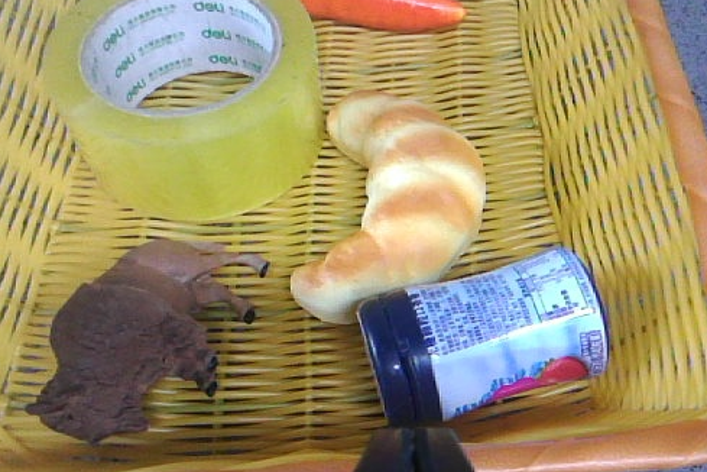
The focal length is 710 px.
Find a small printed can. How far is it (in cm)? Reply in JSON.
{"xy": [463, 345], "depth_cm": 23.3}
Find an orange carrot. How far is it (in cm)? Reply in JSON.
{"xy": [398, 5], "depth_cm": 35.4}
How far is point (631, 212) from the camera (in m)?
0.265
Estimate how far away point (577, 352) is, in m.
0.238
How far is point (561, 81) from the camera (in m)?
0.324
